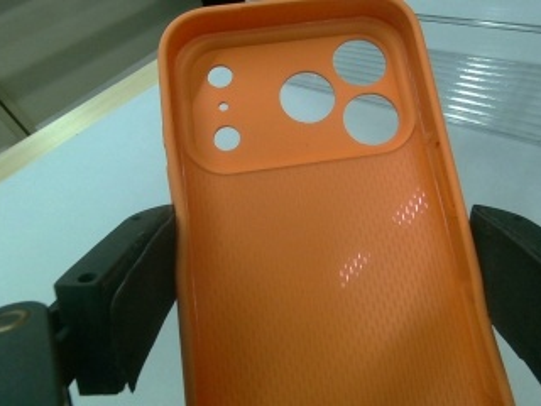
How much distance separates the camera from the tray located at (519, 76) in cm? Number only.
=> 26.5
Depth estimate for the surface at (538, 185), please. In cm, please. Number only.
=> 20.2
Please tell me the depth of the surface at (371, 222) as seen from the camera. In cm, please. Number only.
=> 8.6
